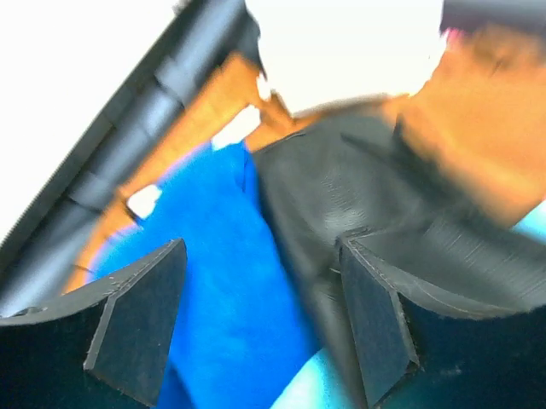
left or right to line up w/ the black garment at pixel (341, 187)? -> To bring the tool in line with the black garment at pixel (341, 187), nudge it right.
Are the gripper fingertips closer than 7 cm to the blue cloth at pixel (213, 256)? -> Yes.
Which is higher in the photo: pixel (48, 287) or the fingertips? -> The fingertips are higher in the photo.
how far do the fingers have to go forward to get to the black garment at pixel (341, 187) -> The forward distance from the fingertips along the gripper's axis to the black garment at pixel (341, 187) is 6.3 cm.
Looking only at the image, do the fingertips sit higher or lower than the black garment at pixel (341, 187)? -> The fingertips are lower in the image.
